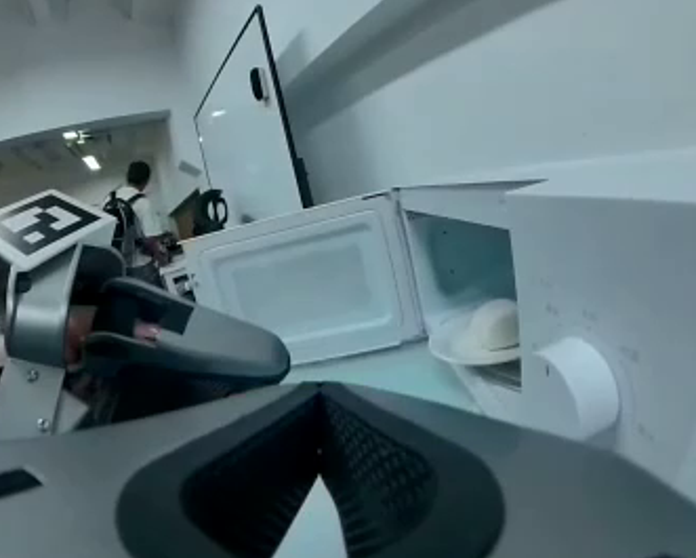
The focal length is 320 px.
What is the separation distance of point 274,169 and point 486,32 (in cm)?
81.7

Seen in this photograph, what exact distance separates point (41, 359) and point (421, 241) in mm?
455

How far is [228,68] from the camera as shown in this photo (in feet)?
3.721

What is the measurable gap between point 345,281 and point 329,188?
995 mm

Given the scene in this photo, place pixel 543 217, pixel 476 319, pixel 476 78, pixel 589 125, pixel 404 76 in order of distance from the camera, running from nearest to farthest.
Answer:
1. pixel 543 217
2. pixel 476 319
3. pixel 589 125
4. pixel 476 78
5. pixel 404 76

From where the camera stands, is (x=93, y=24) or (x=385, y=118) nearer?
(x=385, y=118)

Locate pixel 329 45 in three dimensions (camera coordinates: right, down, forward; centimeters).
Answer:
(-4.9, -74.6, 85.1)

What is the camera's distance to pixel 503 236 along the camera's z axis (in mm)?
508

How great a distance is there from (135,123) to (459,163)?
117.23 inches

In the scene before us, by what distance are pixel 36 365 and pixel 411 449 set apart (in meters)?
0.143

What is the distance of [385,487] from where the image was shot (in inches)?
3.17

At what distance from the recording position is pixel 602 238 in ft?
0.285

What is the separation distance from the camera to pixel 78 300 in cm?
13.1

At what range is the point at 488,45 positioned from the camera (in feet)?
2.082

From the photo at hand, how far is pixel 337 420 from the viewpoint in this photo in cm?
9.8

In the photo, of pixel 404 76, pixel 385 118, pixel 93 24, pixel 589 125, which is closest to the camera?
pixel 589 125

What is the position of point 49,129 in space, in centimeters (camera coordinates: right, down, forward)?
(-249.9, -114.8, 180.3)

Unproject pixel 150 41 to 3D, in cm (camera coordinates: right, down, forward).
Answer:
(-183.7, -216.1, 210.3)

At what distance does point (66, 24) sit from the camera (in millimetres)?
1620

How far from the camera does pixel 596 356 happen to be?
9.8cm

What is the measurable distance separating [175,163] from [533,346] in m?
3.339

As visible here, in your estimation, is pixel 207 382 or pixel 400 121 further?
pixel 400 121

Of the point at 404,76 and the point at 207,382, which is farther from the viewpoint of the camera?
the point at 404,76
